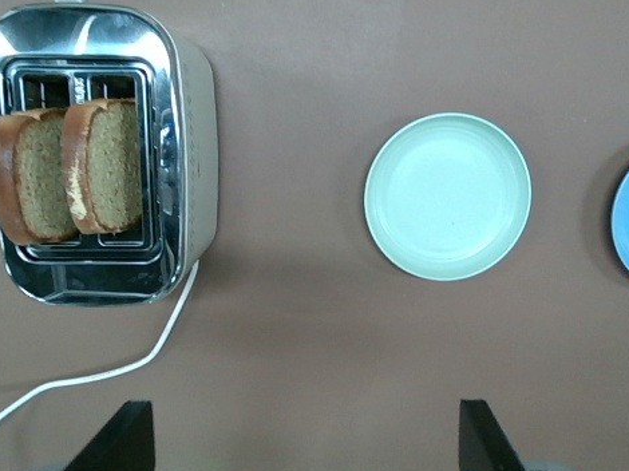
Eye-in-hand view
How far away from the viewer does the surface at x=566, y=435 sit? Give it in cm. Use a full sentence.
The surface at x=566, y=435 has a depth from the camera of 69.3 cm.
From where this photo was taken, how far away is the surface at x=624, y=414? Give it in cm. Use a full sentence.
In camera coordinates, the surface at x=624, y=414 has a depth of 68.7 cm.
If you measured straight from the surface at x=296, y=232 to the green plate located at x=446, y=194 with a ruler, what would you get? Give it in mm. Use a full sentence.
A string stretched from the surface at x=296, y=232 to the green plate located at x=446, y=194 would measure 186 mm.
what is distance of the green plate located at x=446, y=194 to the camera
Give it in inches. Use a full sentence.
Relative to the camera, the green plate located at x=446, y=194 sits at a depth of 24.3 in.
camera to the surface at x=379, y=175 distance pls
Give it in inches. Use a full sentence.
The range from the camera to the surface at x=379, y=175 is 23.6 in.
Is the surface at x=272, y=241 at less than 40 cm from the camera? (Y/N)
N
